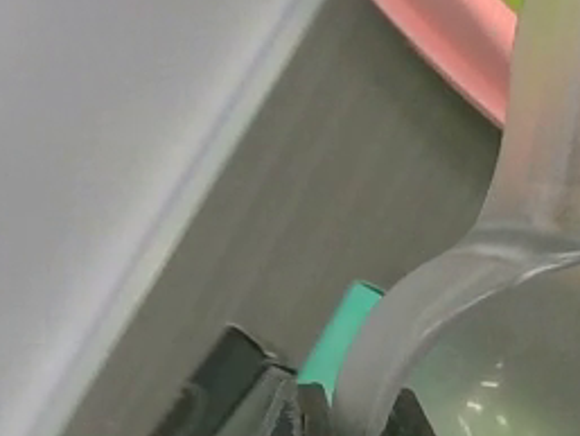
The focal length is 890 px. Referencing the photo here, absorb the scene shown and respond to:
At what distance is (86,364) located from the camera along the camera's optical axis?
677 millimetres

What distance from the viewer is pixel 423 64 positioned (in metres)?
0.64

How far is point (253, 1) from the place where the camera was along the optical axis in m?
0.70

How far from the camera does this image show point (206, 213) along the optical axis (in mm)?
675

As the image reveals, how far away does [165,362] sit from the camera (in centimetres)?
64.0

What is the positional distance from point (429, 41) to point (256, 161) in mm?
188

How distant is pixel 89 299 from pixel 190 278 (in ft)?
0.29

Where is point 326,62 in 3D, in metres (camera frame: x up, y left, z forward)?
(0.115, -0.028, 0.677)

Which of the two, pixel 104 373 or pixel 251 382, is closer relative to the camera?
pixel 251 382

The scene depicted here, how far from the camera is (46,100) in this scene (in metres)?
0.60

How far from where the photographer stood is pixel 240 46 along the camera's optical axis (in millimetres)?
712

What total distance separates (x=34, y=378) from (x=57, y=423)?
0.131ft

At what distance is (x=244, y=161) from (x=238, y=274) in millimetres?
90

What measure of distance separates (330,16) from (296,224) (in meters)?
0.17

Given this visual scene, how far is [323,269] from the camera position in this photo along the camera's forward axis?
1.998 feet

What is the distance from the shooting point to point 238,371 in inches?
21.80

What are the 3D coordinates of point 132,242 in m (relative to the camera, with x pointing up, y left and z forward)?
(-0.020, 0.120, 0.697)

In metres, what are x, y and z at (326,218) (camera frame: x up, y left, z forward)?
(-0.001, -0.026, 0.624)

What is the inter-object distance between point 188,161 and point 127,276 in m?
0.10
